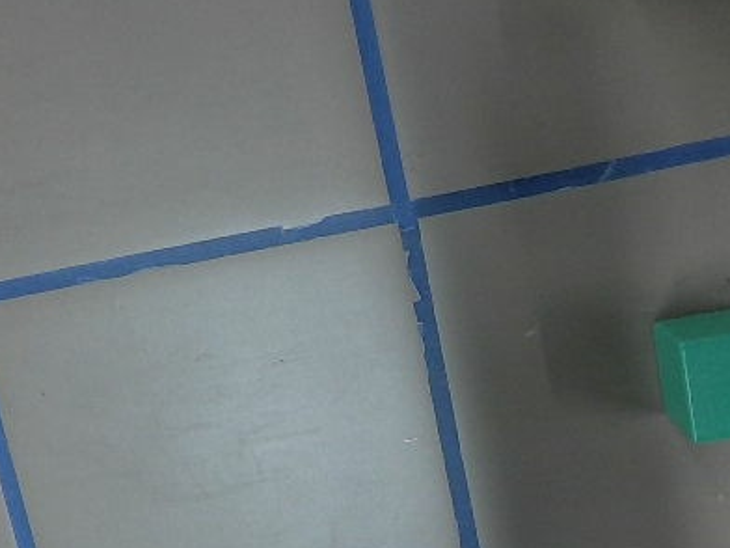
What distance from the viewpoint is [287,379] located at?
45.3cm

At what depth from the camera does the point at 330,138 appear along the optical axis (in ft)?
1.423

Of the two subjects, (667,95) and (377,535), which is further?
(377,535)

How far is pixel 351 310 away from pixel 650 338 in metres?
0.154

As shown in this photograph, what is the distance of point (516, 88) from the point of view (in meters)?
0.425

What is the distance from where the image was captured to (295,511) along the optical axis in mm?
463

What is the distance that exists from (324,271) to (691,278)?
18.5cm

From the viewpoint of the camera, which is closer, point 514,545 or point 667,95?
point 667,95

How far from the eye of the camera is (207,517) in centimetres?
46.6

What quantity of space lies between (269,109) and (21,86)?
126 millimetres

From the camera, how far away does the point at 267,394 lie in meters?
0.454

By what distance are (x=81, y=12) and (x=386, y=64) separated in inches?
6.04

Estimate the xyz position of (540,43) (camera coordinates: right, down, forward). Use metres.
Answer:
(0.085, -0.112, 0.421)

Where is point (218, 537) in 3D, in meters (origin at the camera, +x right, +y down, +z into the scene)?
(-0.079, 0.143, 0.468)

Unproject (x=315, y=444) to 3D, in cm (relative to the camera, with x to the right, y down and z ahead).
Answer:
(-2.6, 9.0, 45.7)

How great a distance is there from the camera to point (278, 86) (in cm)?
43.2

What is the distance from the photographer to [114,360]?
0.457 m

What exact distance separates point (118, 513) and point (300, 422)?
0.114 meters

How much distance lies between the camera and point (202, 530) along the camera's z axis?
46.7 cm

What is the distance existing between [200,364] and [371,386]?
9.1 centimetres
